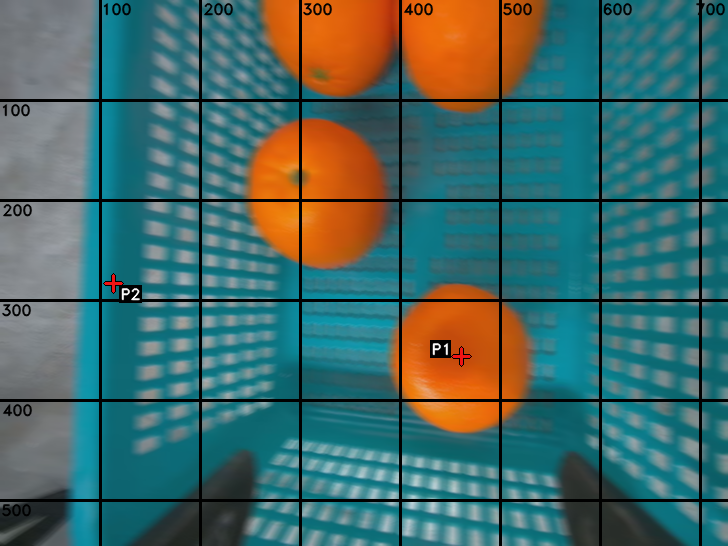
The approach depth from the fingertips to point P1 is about two inches.
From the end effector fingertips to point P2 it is five inches.
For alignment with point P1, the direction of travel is right.
